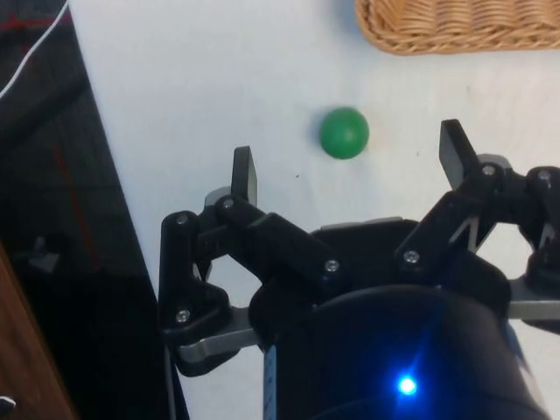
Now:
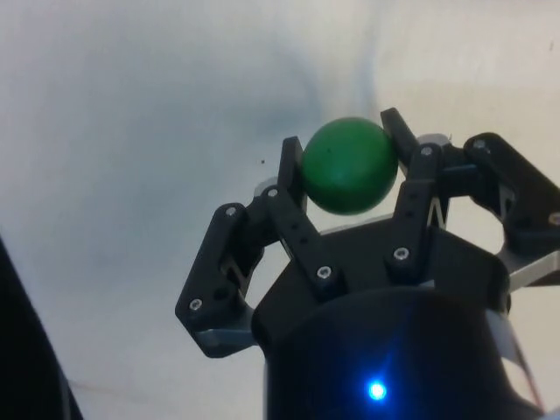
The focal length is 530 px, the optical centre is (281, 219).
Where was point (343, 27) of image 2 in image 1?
[335, 88]
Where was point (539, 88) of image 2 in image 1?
[468, 116]
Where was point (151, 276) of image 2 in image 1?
[231, 266]
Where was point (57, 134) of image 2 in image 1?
[174, 165]
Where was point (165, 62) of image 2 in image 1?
[235, 116]
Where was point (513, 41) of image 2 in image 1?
[442, 88]
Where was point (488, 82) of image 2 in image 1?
[433, 114]
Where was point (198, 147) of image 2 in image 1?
[256, 169]
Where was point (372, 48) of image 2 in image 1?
[355, 99]
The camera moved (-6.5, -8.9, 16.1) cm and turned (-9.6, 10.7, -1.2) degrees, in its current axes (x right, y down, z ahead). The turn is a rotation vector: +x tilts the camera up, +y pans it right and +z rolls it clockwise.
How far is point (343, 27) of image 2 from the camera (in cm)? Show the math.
Match in image 1: (335, 88)
Lens distortion: small
Without the rotation = (335, 88) rotated by (9.6, -10.7, 1.2) degrees = (240, -11)
Parallax in x = 240 − 343 = -103 px
Pixels from centre = 240 − 281 = -41 px
Depth = (focal length × move right − pixels from centre × move ahead) / parallax = (530 × (-6.5) − (-41) × 16.1) / (-103) = (-3445 − (-660.1)) / (-103) = -2784.9 / (-103) = 27.0 cm
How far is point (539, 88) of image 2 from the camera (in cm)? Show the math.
Match in image 1: (468, 116)
Lens distortion: small
Without the rotation = (468, 116) rotated by (9.6, -10.7, 1.2) degrees = (371, 30)
Parallax in x = 371 − 539 = -168 px
Pixels from centre = 371 − 281 = 90 px
Depth = (focal length × move right − pixels from centre × move ahead) / parallax = (530 × (-6.5) − 90 × 16.1) / (-168) = (-3445 − 1449) / (-168) = -4894 / (-168) = 29.1 cm
